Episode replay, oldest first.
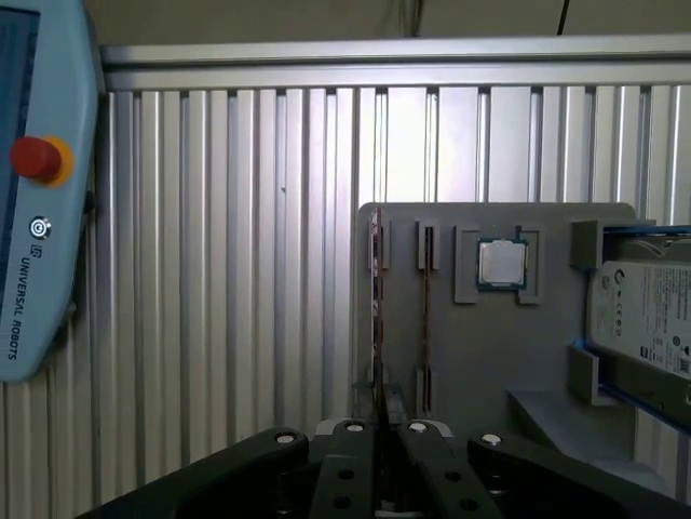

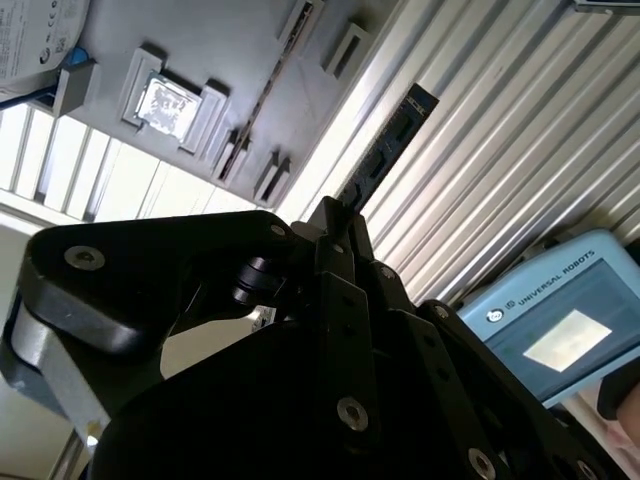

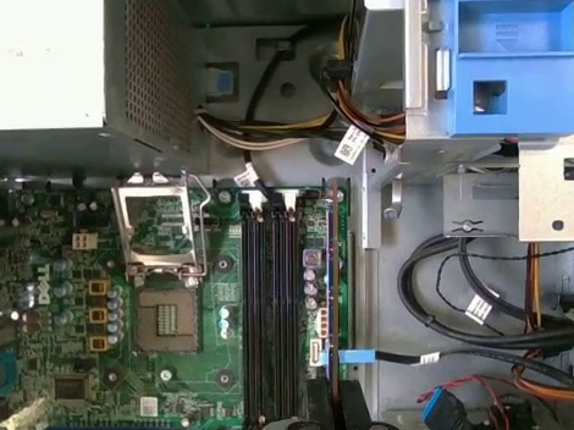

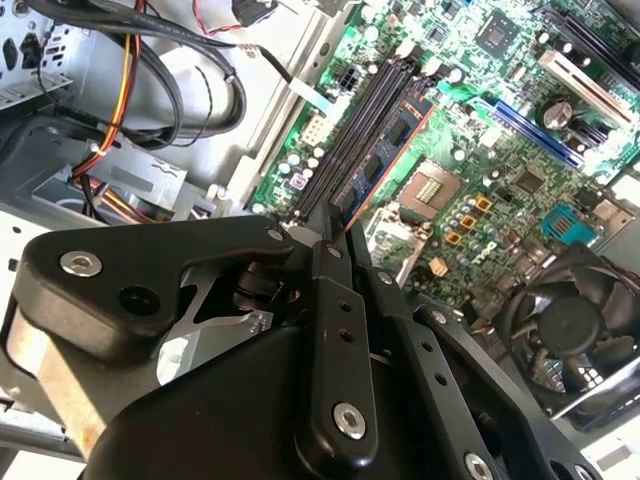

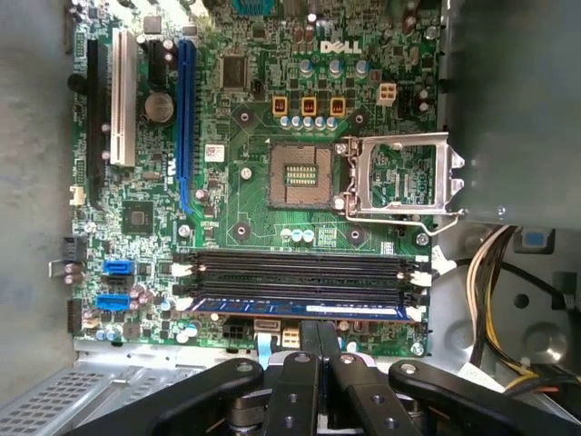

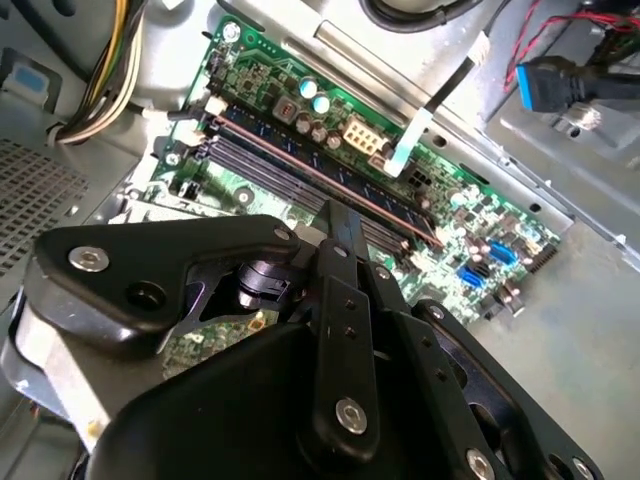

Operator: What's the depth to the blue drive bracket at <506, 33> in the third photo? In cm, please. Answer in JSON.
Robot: {"estimate_cm": 16.1}
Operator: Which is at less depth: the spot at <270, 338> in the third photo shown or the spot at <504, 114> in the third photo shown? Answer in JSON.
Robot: {"estimate": "spot at <504, 114> in the third photo shown"}
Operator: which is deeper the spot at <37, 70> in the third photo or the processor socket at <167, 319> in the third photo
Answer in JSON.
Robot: {"estimate": "processor socket at <167, 319> in the third photo"}
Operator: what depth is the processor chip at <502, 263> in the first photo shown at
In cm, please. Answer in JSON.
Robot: {"estimate_cm": 31.0}
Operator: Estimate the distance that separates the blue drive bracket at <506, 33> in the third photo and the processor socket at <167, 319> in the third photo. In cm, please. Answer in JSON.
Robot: {"estimate_cm": 25.1}
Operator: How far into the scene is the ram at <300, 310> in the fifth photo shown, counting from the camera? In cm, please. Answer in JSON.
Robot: {"estimate_cm": 21.9}
